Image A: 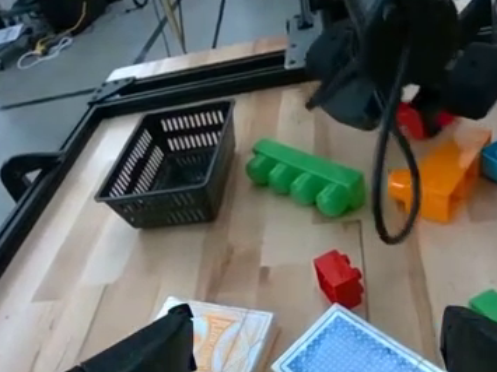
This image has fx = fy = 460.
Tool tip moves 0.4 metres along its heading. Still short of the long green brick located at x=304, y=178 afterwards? No.
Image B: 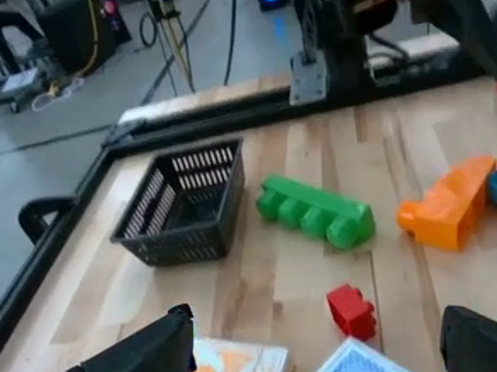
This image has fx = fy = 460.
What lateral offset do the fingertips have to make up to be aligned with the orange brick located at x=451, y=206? 0.129 metres right.
